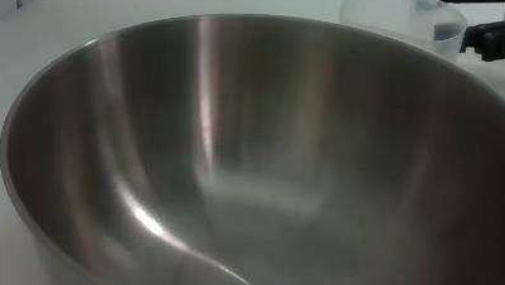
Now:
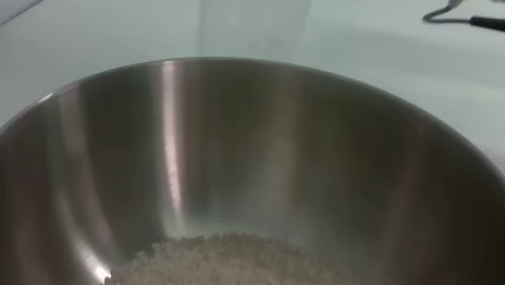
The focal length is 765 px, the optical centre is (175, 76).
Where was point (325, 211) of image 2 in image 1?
[352, 165]
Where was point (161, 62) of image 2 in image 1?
[198, 17]
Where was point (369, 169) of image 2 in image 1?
[396, 125]
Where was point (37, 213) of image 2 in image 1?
[78, 151]
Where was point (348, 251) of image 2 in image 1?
[373, 203]
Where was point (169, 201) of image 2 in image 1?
[202, 153]
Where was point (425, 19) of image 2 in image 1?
out of view
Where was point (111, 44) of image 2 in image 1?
[150, 13]
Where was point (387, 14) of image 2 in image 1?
out of view
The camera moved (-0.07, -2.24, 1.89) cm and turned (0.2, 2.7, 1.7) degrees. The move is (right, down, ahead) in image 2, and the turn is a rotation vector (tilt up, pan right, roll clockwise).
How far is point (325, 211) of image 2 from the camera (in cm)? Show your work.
In image 1: (352, 165)
Lens distortion: small
Corrected for the turn = (352, 165) rotated by (-0.2, -2.7, -1.7) degrees = (317, 162)
Shift in y = 162 - 211 = -49 px
Pixels from centre = 162 - 76 = 86 px
Depth = (focal length * move down - pixels from centre * move ahead) / shift = (765 * (-2.24) - 86 * 1.89) / (-49) = (-1713.6 - 162.54) / (-49) = -1876.14 / (-49) = 38.3 cm
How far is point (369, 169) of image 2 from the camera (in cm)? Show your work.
In image 1: (396, 125)
Lens distortion: small
Corrected for the turn = (396, 125) rotated by (-0.2, -2.7, -1.7) degrees = (359, 121)
Shift in y = 121 - 169 = -48 px
Pixels from centre = 121 - 76 = 45 px
Depth = (focal length * move down - pixels from centre * move ahead) / shift = (765 * (-2.24) - 45 * 1.89) / (-48) = (-1713.6 - 85.05) / (-48) = -1798.65 / (-48) = 37.5 cm
